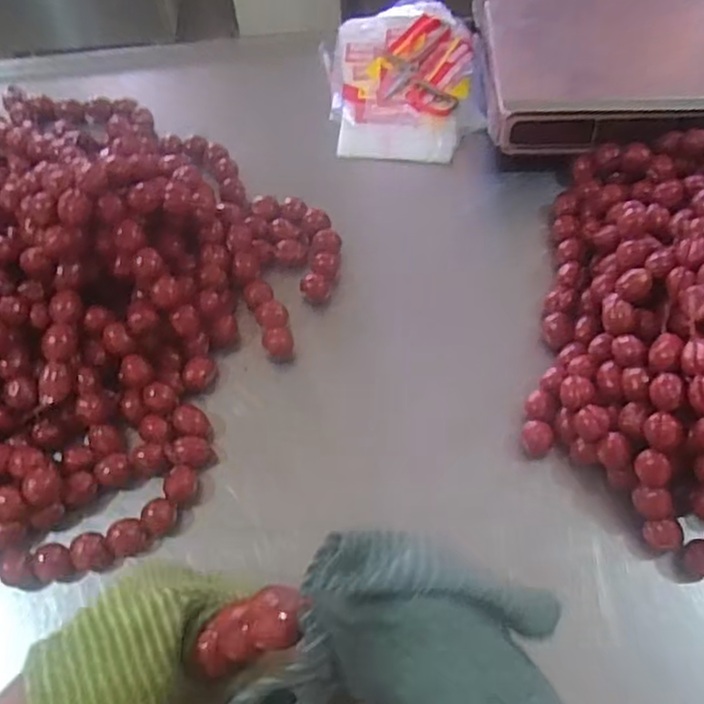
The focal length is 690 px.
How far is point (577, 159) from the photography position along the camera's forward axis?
2.909ft

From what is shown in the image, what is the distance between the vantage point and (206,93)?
1102 mm

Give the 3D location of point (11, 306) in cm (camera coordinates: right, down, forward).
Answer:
(-36.3, -4.8, 73.8)

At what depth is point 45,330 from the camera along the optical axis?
75.2 cm

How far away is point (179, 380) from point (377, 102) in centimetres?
48.1

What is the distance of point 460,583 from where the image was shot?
1.189ft

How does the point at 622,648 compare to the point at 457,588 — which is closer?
the point at 457,588

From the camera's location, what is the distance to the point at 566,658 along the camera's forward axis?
0.657m

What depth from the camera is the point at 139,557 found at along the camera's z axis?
67.2 cm

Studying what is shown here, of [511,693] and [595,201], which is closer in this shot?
[511,693]

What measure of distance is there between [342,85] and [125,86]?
0.353 meters

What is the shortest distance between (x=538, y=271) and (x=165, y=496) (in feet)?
1.837

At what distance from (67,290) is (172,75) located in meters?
0.508

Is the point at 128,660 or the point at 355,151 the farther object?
the point at 355,151

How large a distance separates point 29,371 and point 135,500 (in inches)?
7.07

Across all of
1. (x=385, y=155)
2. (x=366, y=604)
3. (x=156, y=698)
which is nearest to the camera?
(x=366, y=604)

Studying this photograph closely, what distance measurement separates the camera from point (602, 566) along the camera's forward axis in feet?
2.233

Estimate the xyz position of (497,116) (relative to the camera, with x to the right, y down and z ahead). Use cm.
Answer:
(19.4, -31.2, 91.8)

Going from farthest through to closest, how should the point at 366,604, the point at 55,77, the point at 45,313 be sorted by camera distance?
1. the point at 55,77
2. the point at 45,313
3. the point at 366,604

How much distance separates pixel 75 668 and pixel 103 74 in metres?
0.933

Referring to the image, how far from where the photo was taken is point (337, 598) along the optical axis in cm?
34.1

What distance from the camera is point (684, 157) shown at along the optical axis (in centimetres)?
83.6

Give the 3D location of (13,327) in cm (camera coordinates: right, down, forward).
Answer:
(-35.8, -2.6, 73.2)
